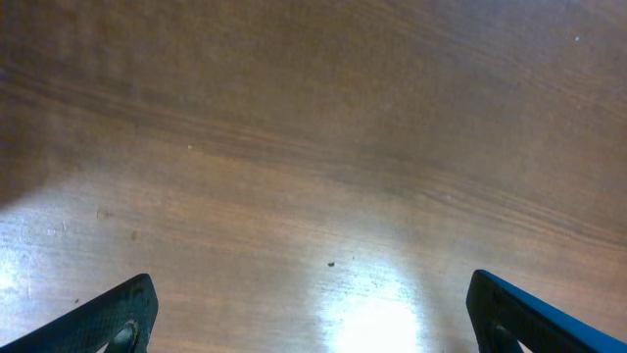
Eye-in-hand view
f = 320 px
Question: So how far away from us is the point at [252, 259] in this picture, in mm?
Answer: I'd say 355 mm.

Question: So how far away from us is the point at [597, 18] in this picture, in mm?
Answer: I'd say 384 mm.

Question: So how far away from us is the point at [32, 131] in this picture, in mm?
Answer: I'd say 286 mm.

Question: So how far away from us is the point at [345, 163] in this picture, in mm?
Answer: I'd say 355 mm.

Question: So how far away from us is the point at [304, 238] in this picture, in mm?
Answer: I'd say 363 mm.

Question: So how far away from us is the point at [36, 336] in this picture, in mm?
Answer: I'd say 61 mm.

